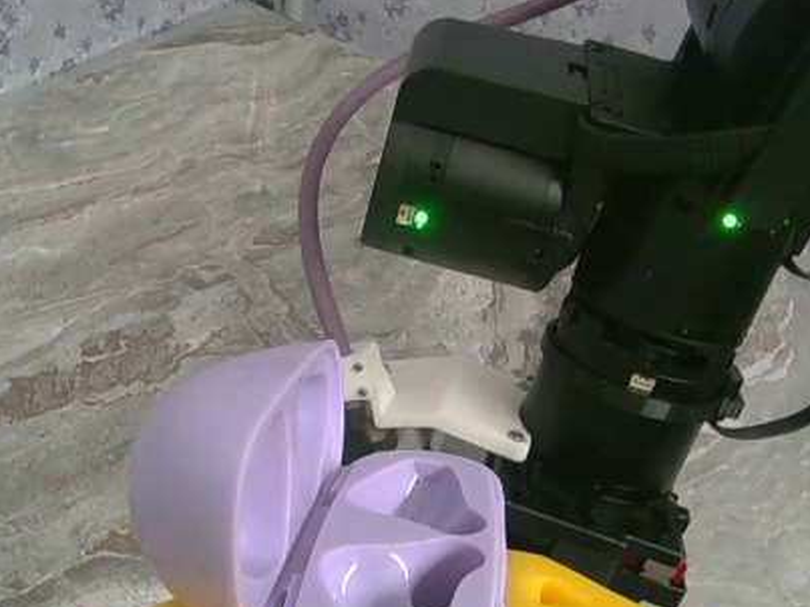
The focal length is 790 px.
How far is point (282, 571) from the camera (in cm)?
7.7
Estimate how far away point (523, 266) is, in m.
0.22
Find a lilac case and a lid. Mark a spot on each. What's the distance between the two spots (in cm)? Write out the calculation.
Lilac case: at (380, 555), depth ~ 7.9 cm
Lid: at (238, 449), depth ~ 6.7 cm
Difference across the image ~ 1.8 cm
Depth difference = 7.9 - 6.7 = 1.2 cm
Distance = sqrt(difference across the image**2 + depth difference**2) = sqrt(1.8**2 + 1.2**2) = 2.2 cm
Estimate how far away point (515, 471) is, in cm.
25.1
